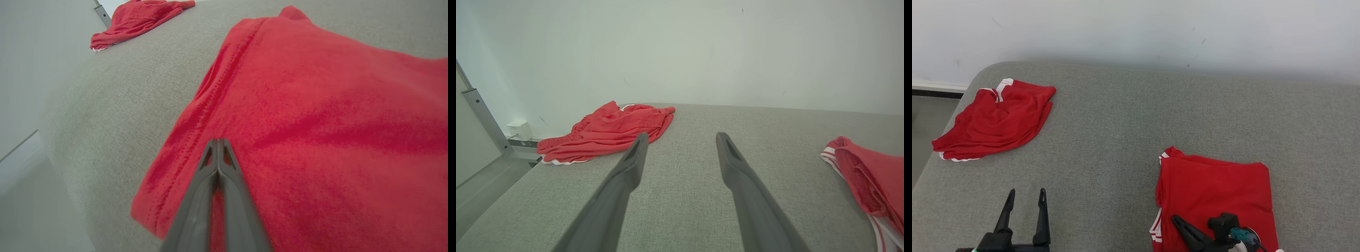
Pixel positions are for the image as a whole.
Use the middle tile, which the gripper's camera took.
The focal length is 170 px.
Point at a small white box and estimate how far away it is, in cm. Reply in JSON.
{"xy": [519, 129], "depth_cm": 77.6}
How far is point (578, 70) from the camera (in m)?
0.64
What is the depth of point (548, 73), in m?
0.67
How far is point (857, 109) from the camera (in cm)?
57.3
